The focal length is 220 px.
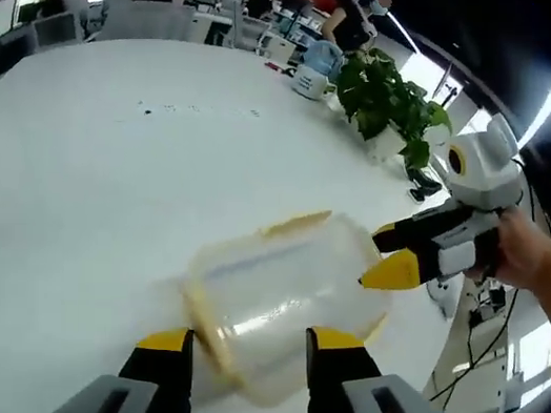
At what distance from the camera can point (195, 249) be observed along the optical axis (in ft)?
0.652

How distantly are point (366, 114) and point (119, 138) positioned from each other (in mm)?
573

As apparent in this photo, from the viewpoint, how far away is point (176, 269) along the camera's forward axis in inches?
7.01

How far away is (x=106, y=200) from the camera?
17.9 cm

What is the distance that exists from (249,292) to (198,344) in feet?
0.224

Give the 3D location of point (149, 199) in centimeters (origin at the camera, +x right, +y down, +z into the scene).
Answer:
(-13.0, -1.0, 20.6)

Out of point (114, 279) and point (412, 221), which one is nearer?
point (114, 279)

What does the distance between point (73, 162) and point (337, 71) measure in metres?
0.721

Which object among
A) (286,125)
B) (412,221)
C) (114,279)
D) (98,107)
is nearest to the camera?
(114,279)

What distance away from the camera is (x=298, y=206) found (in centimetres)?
30.7

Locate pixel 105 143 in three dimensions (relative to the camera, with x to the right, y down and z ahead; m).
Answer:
(-0.214, -0.088, 0.217)

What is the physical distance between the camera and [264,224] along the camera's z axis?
0.259 m

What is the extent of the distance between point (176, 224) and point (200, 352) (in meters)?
0.124

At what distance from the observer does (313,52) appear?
59.3 cm

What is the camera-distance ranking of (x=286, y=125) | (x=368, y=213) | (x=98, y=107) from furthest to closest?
(x=286, y=125), (x=368, y=213), (x=98, y=107)

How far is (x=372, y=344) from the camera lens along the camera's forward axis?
0.745ft

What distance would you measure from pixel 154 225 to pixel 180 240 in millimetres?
31

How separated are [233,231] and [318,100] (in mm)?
651

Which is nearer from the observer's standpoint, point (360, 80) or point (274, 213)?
point (274, 213)

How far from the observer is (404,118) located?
0.483 meters

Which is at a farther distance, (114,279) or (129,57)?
(129,57)

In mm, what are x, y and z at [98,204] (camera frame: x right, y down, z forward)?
(-176, -7, 172)

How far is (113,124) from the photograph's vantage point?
240 millimetres
